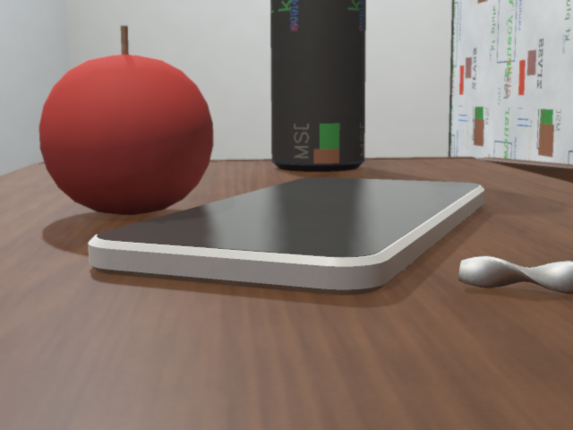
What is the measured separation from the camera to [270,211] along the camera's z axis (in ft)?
0.778

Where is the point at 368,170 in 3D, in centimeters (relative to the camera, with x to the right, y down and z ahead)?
(4.5, -2.4, 44.8)

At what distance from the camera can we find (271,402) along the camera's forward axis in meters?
0.113

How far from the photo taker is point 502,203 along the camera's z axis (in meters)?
0.312

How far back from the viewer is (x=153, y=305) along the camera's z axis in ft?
0.542

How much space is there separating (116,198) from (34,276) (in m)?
0.079

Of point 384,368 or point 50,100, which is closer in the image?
point 384,368

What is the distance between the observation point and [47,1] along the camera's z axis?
3.825m

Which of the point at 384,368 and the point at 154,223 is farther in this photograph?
the point at 154,223

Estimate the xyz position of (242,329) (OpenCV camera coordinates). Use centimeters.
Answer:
(-0.8, 2.1, 14.8)

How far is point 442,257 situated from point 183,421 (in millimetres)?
119

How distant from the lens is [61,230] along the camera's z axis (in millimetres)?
256

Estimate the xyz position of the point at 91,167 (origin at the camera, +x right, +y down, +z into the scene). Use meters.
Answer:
(-0.063, -0.015, 0.262)

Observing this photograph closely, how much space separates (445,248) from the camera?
0.223 m

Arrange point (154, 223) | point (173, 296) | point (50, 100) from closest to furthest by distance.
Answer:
point (173, 296) < point (154, 223) < point (50, 100)

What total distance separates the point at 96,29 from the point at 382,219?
3873 mm

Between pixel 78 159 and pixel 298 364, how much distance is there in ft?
0.510

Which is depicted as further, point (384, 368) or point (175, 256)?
point (175, 256)

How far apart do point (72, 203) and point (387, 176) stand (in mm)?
166

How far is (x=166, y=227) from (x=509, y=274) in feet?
0.289

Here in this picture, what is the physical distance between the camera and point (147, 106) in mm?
261

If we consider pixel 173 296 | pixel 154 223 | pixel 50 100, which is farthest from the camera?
pixel 50 100

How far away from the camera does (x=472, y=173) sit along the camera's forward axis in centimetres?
43.0
